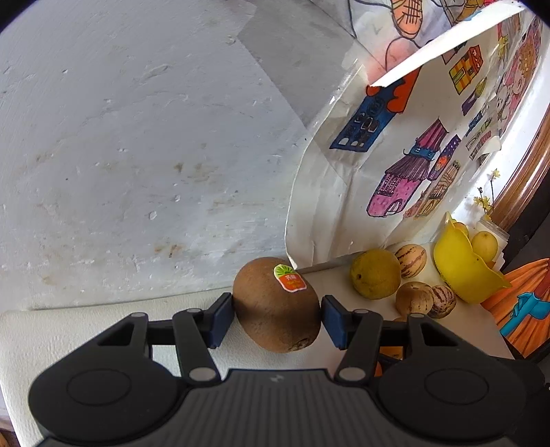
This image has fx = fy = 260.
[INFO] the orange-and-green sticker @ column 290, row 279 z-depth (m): 0.136
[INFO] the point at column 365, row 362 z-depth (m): 0.064
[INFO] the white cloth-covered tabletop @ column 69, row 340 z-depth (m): 0.091
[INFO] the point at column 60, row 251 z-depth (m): 0.087
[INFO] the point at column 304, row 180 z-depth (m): 0.137
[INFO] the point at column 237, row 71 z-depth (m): 0.080
